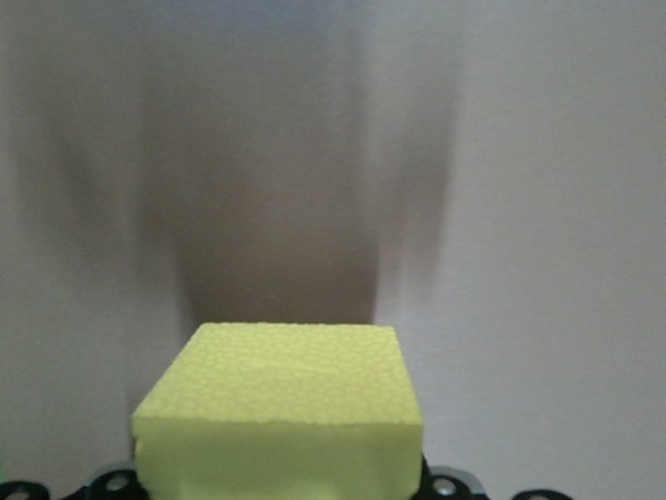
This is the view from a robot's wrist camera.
**Question:** which one closer to camera, the spot at (103, 481) or the spot at (590, 380)?
**Answer:** spot at (103, 481)

**Question:** Less than 13 cm from the camera: is that where the spot at (86, 243) is? Yes or no?
**Answer:** no

**Question:** what depth is the spot at (7, 102) at
Report lengths in centimeters. No need to be exact.
**Answer:** 17

**Question:** Does the spot at (366, 264) fall at a range of less than 10 cm from the camera? Yes or no?
**Answer:** no

**Question:** Give an estimate of the distance between the spot at (7, 102) and the spot at (366, 264). Report lengths in centimeters. No need to be exact.
**Answer:** 13

